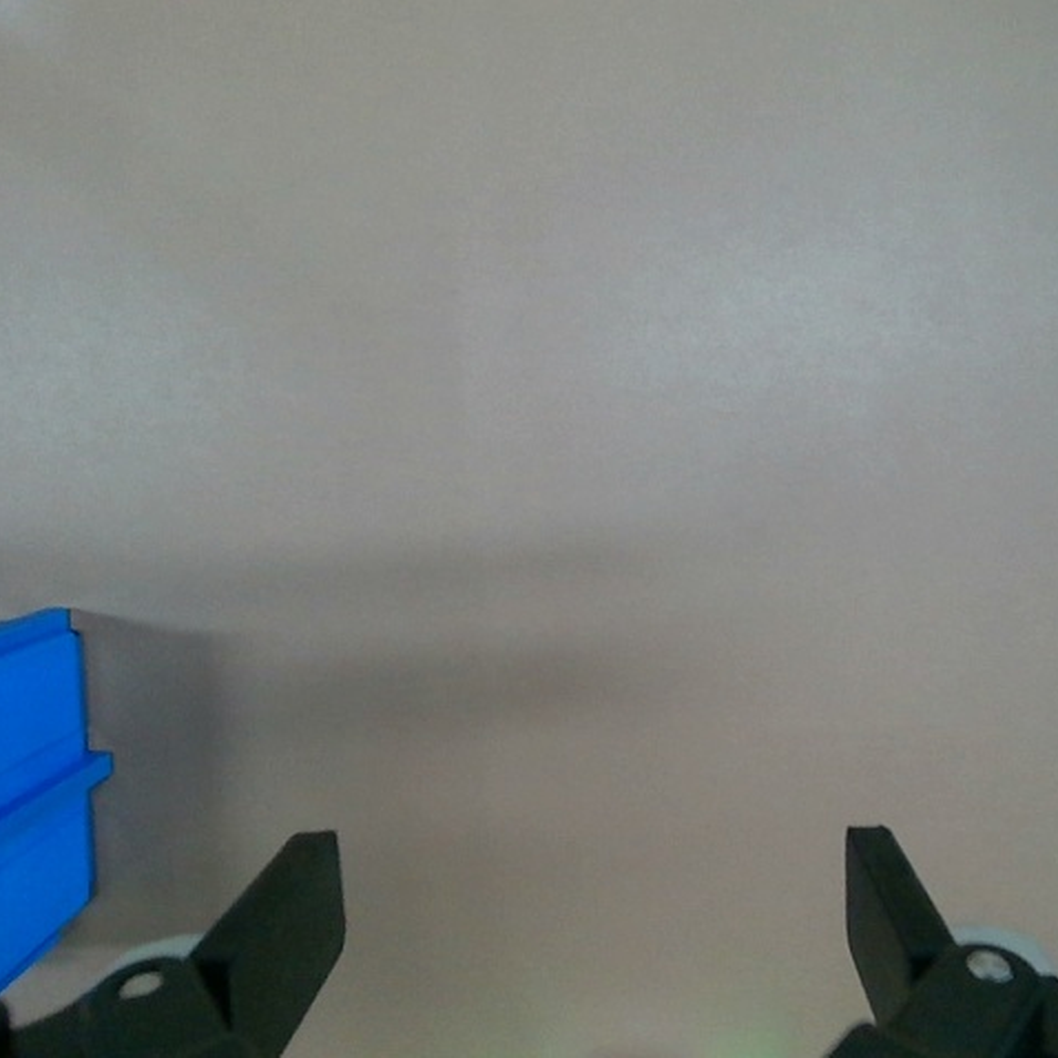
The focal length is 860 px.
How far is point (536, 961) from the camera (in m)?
0.693
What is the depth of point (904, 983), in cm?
11.6
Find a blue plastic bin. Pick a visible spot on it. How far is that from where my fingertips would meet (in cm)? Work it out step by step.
Where the fingertips would meet: pixel (594, 842), depth ≈ 16.4 cm
Blue plastic bin: pixel (18, 771), depth ≈ 58.5 cm
Ahead = object depth - fingertip depth = 58.5 - 16.4 = 42.1 cm
Right of the fingertips ≈ -42.5 cm
Down from the fingertips ≈ 10.7 cm
Distance = √(ahead² + right² + down²) = √(42.1² + (-42.5)² + 10.7²) = 60.8 cm
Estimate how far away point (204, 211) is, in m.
0.614
